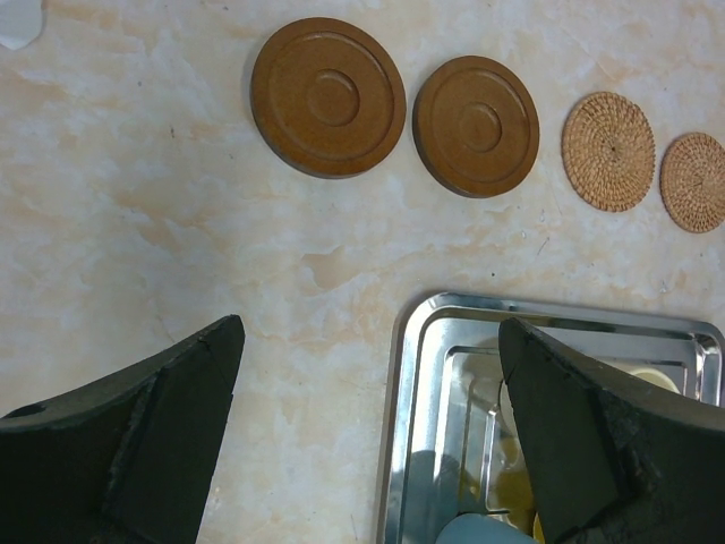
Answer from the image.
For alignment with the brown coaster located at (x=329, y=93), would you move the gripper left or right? Left.
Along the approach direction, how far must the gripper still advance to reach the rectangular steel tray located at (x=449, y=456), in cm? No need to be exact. Roughly 3 cm.
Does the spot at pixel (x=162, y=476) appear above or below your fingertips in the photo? Below.
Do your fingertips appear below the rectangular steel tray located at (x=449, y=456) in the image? No.
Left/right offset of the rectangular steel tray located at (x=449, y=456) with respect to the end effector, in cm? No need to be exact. 6 cm right.
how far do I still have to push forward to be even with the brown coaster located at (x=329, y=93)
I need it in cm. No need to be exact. Roughly 21 cm.
